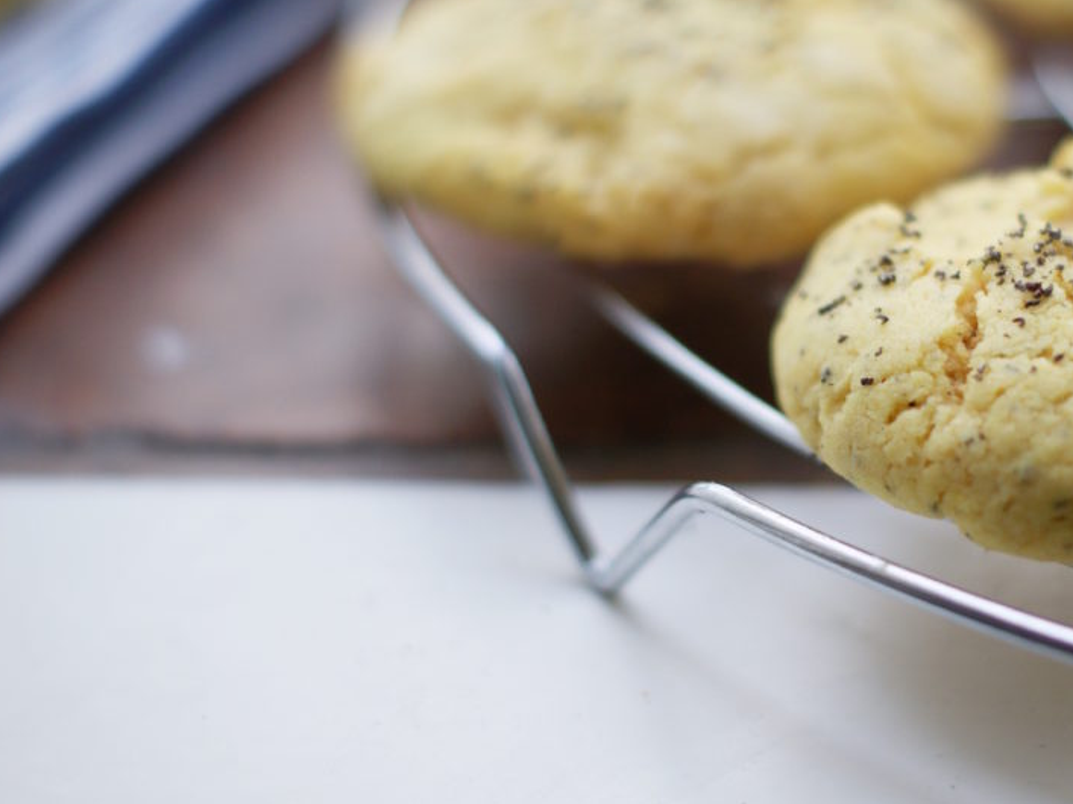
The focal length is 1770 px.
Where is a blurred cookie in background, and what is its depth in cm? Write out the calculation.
Position in the image: (680, 91)
Opposite edges: (345, 116), (999, 72)
Size in pixels = sqrt((999 - 345)^2 + (116 - 72)^2) = 655 px
Physical size: about 7.3 cm
Depth = focal length * physical size / size in pixels = 1770 * 7.3 / 655 = 19.7 cm
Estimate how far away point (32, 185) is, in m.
0.227
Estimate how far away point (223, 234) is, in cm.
23.5
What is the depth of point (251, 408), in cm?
20.5
